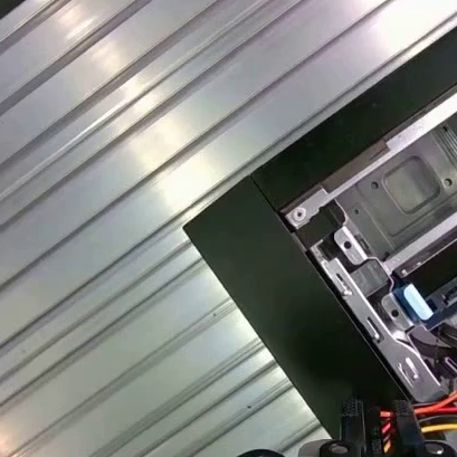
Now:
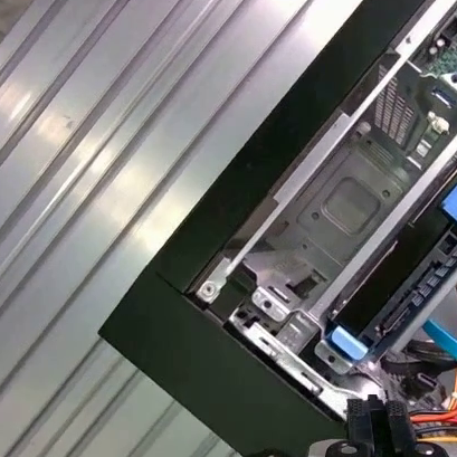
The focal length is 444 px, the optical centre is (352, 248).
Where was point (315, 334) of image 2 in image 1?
[382, 287]
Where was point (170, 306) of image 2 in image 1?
[260, 220]
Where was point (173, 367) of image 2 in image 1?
[248, 279]
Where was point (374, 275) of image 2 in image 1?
[455, 245]
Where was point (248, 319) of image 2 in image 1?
[329, 253]
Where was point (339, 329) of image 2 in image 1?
[411, 286]
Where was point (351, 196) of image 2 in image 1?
[414, 175]
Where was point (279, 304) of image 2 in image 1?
[359, 248]
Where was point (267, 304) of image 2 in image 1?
[347, 245]
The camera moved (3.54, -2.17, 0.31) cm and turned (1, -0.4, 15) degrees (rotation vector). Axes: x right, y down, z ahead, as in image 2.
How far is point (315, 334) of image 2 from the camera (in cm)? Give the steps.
In image 1: (382, 287)
Lens distortion: small
Corrected for the turn = (382, 287) rotated by (-1, 0.4, -15) degrees = (395, 285)
Parallax in x = 395 - 315 = 80 px
Pixels from centre = 395 - 352 = 43 px
Depth = (focal length × move right - pixels from centre × move ahead) / parallax = (444 × 3.54 - 43 × 0.31) / 80 = (1571.76 - 13.33) / 80 = 1558.43 / 80 = 19.5 cm
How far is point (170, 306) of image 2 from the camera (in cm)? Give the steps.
In image 1: (260, 220)
Lens distortion: small
Corrected for the turn = (260, 220) rotated by (-1, 0.4, -15) degrees = (260, 252)
Parallax in x = 260 - 170 = 90 px
Pixels from centre = 260 - 352 = -92 px
Depth = (focal length × move right - pixels from centre × move ahead) / parallax = (444 × 3.54 - (-92) × 0.31) / 90 = (1571.76 - (-28.52)) / 90 = 1600.28 / 90 = 17.8 cm
